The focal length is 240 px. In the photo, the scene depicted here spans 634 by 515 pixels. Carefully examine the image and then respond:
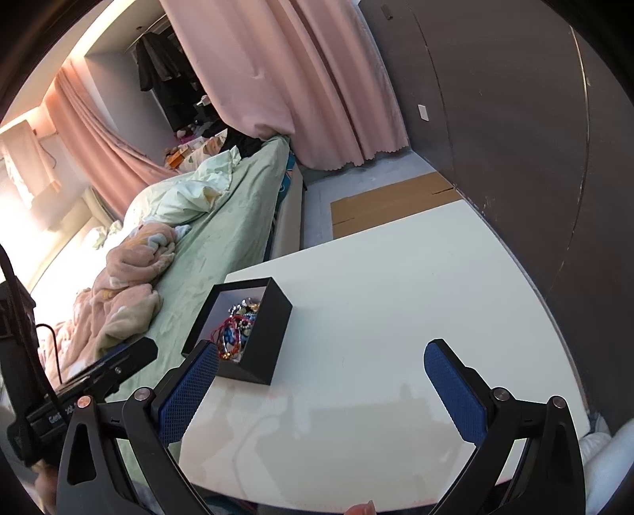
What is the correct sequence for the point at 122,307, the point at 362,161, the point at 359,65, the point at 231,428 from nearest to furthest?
1. the point at 231,428
2. the point at 122,307
3. the point at 359,65
4. the point at 362,161

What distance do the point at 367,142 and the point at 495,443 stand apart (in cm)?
167.6

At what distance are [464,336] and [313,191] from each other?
1.55 m

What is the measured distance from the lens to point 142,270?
49.7 cm

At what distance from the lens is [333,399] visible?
0.21 metres

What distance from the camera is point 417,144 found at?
1.35 meters

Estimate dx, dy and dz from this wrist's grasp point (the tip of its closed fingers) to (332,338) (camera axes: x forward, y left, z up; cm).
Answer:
(13.5, -1.2, -3.6)

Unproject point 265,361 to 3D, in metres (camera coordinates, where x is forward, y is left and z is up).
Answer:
(0.248, 0.060, -0.096)

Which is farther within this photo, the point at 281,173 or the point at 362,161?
the point at 362,161

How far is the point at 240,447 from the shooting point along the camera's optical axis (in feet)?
0.66

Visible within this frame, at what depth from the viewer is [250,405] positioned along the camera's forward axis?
0.24 meters

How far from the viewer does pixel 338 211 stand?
4.245 ft

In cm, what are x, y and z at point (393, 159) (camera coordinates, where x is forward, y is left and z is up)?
(151.0, -50.8, 78.7)

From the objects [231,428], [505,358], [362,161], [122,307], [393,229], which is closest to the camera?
[505,358]

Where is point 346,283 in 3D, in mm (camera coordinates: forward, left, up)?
(311, -34, -14)

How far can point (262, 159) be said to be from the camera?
3.417 ft

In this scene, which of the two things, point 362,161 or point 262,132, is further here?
point 362,161

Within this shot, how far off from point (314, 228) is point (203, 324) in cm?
102.7

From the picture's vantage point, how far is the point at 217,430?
224 millimetres

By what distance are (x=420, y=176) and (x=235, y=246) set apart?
3.749 feet

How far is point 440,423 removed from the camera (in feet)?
0.52

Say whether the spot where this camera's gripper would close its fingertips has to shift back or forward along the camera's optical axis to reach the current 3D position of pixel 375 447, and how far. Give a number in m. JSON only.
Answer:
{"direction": "forward", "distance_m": 0.036}

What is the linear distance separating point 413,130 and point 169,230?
57.44 inches

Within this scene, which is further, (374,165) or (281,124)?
(374,165)

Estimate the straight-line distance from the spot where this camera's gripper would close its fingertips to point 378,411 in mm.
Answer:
117

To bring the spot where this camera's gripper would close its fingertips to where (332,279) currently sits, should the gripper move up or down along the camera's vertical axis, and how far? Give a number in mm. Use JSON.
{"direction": "up", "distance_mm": 27}

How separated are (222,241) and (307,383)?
0.45 m
